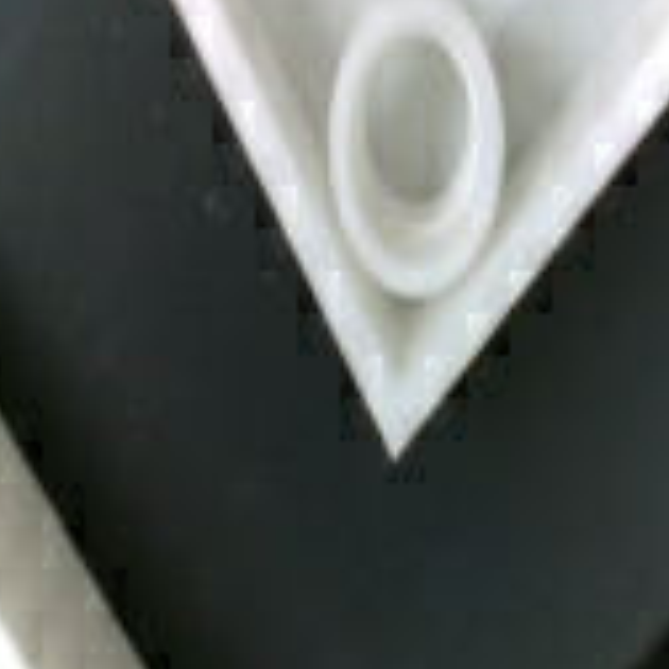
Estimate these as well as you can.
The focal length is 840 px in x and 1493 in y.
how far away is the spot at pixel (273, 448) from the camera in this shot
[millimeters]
195 millimeters

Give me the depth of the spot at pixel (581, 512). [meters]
0.192 meters

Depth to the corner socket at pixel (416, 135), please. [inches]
6.9 inches

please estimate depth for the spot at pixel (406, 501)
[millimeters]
195 millimeters

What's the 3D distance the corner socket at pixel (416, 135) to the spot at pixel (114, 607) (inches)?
3.8 inches

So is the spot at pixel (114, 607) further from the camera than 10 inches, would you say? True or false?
false

